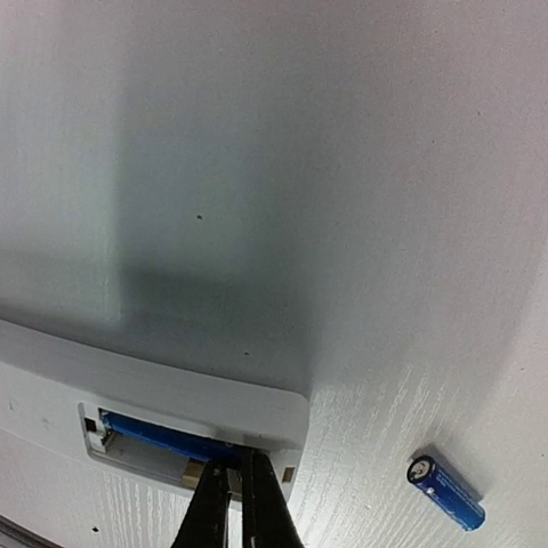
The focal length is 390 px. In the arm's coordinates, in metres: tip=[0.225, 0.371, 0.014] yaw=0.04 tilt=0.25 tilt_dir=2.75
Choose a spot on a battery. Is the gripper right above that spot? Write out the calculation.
Battery: at (166, 433)
Where the gripper would land: (236, 470)
Offset right in the picture ≈ -0.020 m
Offset up in the picture ≈ 0.007 m
Picture right, in the arm's axes = (cos(yaw), sin(yaw)) = (cos(0.04), sin(0.04)) = (0.999, 0.040)
Picture up, in the arm's axes = (-sin(yaw), cos(yaw)) = (-0.040, 0.999)
Move = offset right × picture right + offset up × picture up = -0.020 × (0.999, 0.040) + 0.007 × (-0.040, 0.999) = (-0.020, 0.006) m
Target = tip + move = (0.225, 0.371) + (-0.020, 0.006) = (0.205, 0.377) m
Distance to move = √((-0.020)² + 0.006²) = 0.021 m
Lined up (within 0.02 m)? 0.021 ≥ 0.02, so no
